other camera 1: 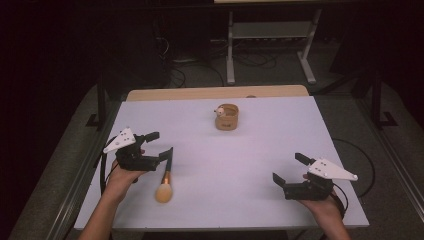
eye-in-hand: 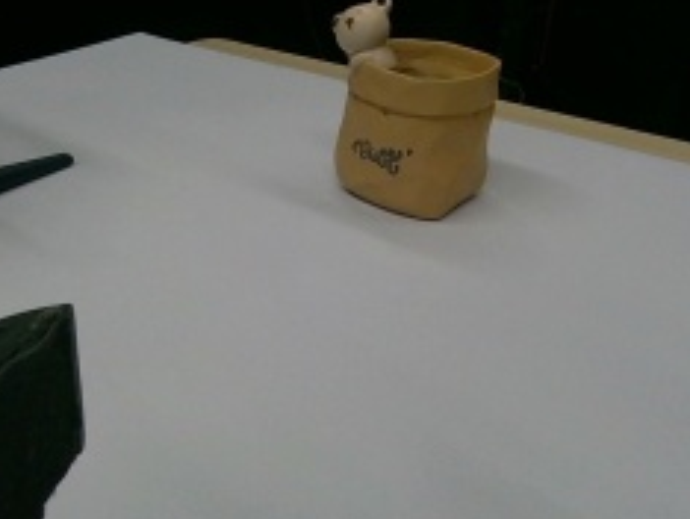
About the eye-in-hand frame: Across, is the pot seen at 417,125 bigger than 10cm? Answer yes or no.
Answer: no
